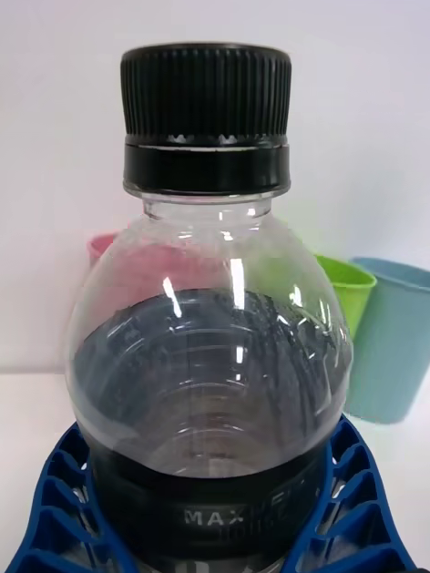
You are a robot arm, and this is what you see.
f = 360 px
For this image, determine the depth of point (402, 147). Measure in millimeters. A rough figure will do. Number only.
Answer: 552
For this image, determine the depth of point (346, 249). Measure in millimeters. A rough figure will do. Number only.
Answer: 593
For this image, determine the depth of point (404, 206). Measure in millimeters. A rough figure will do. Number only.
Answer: 593
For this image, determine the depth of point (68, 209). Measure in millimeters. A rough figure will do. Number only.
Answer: 454
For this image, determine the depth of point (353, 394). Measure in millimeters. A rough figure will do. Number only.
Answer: 544
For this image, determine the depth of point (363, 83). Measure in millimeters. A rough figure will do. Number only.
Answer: 500
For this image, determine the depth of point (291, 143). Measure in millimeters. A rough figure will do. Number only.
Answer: 504
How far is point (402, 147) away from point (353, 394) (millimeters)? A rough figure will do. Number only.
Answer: 389
